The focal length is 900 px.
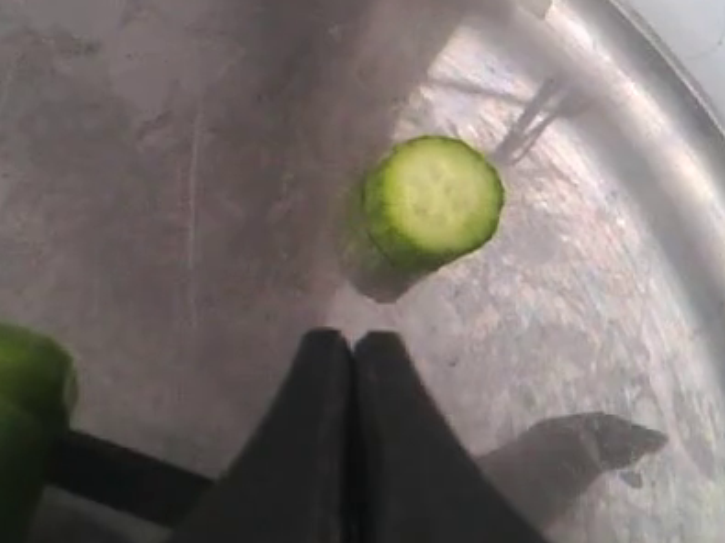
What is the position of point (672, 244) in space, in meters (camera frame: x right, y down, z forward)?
(0.066, -0.006, 0.195)

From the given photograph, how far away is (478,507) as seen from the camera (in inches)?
3.21

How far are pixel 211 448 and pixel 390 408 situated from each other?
0.05m

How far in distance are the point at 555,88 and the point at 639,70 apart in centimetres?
2.2

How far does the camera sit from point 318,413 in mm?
97

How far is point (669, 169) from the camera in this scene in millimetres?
198

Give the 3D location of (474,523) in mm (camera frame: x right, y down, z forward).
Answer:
(9, 21, 79)

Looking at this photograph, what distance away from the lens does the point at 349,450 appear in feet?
0.33

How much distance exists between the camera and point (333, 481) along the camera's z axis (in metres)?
0.09

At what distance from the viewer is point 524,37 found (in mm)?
194

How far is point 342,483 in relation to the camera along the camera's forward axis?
9.5cm

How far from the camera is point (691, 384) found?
0.19 meters

